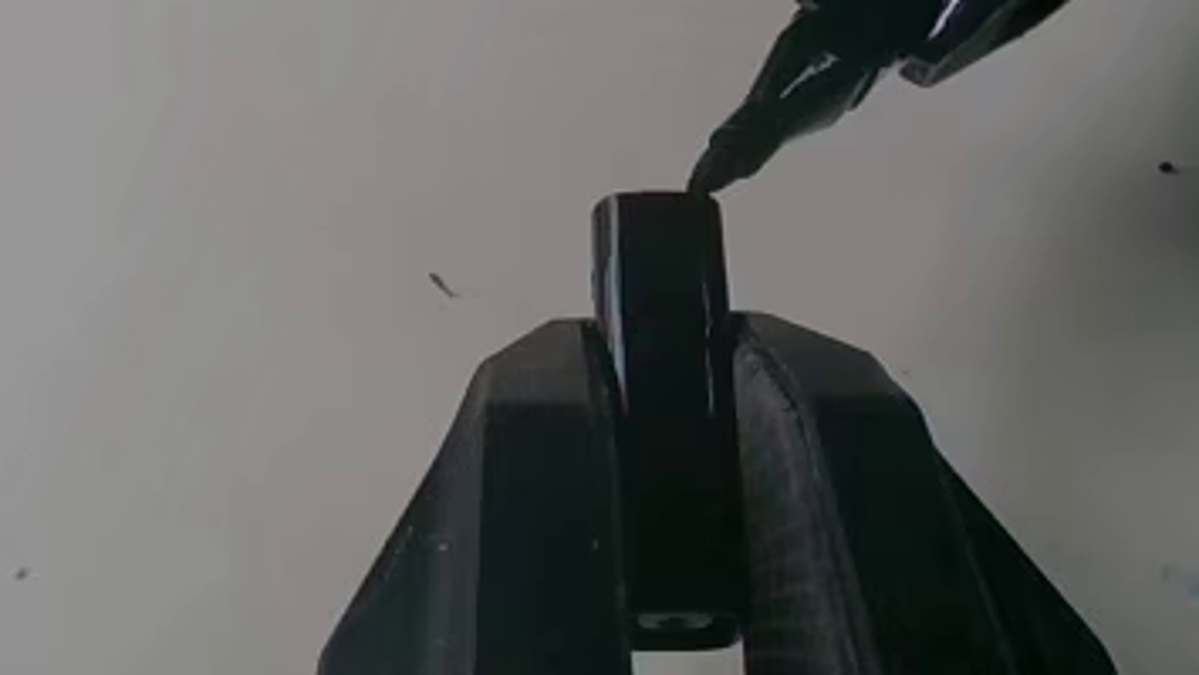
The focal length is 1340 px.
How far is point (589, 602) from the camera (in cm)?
6.5
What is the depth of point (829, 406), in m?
0.077
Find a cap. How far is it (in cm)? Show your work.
Position in the image: (663, 291)
Endpoints: (652, 194), (687, 648)
Size in pixels = sqrt((687 - 652)^2 + (648 - 194)^2) = 455 px
Physical size ≈ 3.3 cm
Distance = focal length * physical size / size in pixels = 1340 * 3.3 / 455 = 9.7 cm
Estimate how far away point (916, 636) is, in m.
0.064
